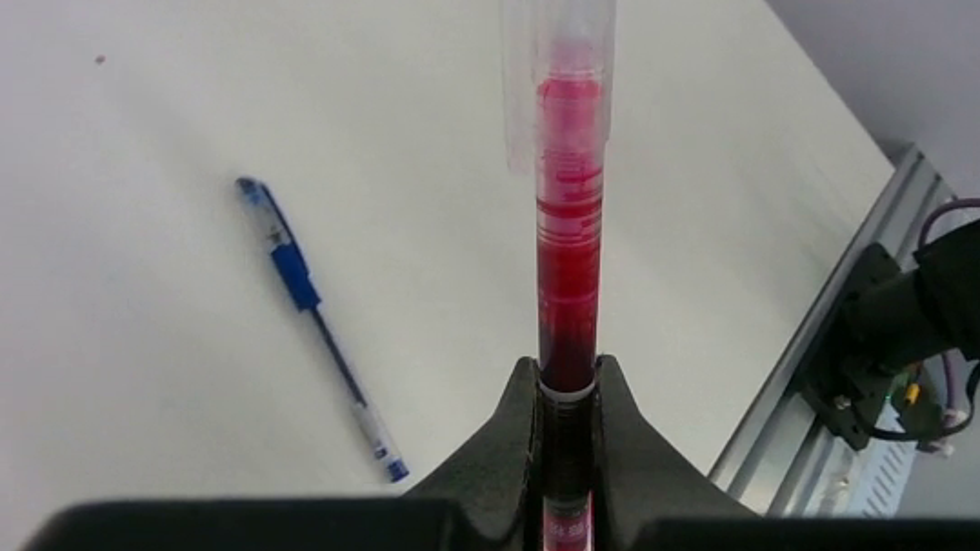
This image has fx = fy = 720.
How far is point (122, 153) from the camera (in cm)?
29.4
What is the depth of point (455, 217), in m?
0.378
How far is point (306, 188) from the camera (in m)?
0.336
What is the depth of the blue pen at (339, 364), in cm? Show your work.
Actual span ≈ 14.8 cm
Opposite edges: (248, 178), (396, 480)
Span in the image = √((396 − 248)² + (480 − 178)²) = 336 px
Distance = focal length × actual span / span in the image = 720 × 14.8 / 336 = 31.7 cm
